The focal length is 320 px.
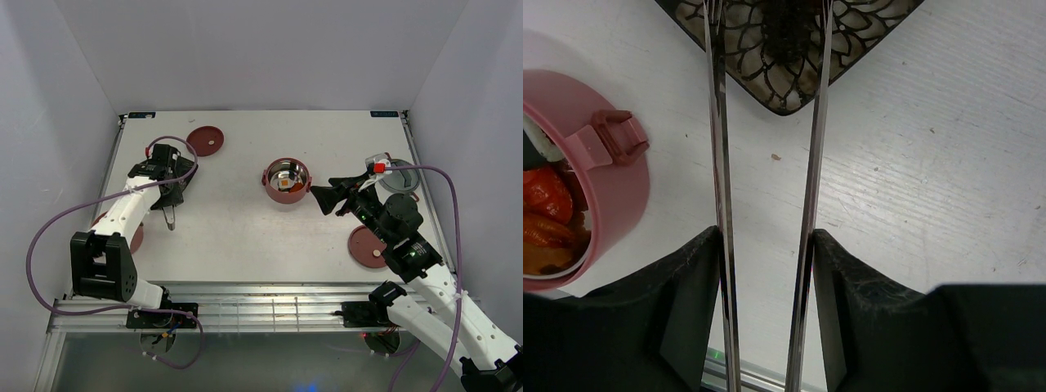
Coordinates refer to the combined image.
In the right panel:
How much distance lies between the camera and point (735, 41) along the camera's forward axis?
7.40 inches

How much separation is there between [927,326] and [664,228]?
0.255 meters

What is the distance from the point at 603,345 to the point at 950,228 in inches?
9.46

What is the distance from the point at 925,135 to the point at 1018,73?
0.200 ft

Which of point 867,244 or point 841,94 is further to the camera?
point 867,244

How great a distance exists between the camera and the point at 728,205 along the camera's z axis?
25.4cm

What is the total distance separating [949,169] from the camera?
0.219 meters

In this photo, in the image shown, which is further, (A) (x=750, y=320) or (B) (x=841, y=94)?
(A) (x=750, y=320)

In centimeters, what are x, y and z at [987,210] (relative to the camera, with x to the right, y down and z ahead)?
(14.9, 0.8, 22.7)

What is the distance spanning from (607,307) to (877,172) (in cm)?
20.3

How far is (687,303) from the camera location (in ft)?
0.307

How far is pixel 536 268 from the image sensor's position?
0.235m

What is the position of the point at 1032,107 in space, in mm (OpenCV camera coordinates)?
(158, -57, 197)

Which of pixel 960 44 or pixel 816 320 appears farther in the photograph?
pixel 816 320

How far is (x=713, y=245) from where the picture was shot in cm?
13.0

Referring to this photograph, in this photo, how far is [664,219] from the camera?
26.5 centimetres

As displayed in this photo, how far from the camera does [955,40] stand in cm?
18.9
